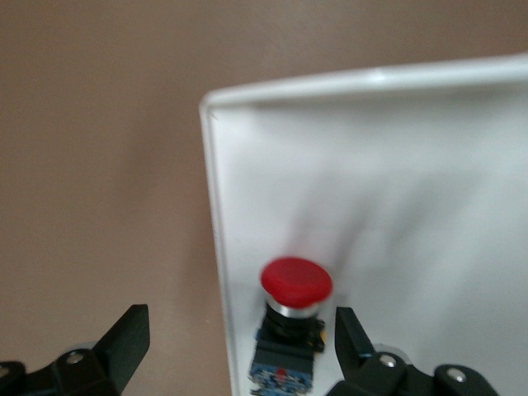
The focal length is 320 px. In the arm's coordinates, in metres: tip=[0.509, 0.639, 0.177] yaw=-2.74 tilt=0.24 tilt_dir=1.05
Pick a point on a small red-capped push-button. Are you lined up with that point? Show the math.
Small red-capped push-button: pixel (294, 307)
Spot straight below the gripper: (260, 277)
Error right in the image ≈ 0.024 m
Error up in the image ≈ -0.003 m
Image right, in the arm's axes = (cos(yaw), sin(yaw)) = (cos(-2.74), sin(-2.74)) = (-0.920, -0.391)
Image up, in the arm's axes = (-sin(yaw), cos(yaw)) = (0.391, -0.920)
Move = error right × image right + error up × image up = 0.024 × (-0.920, -0.391) + (-0.003) × (0.391, -0.920) = (-0.023, -0.007) m
Goal = tip + move = (0.509, 0.639) + (-0.023, -0.007) = (0.486, 0.632) m
Length of the move = √((-0.023)² + (-0.007)²) = 0.024 m
Lined up (within 0.02 m)? 0.024 ≥ 0.02, so no
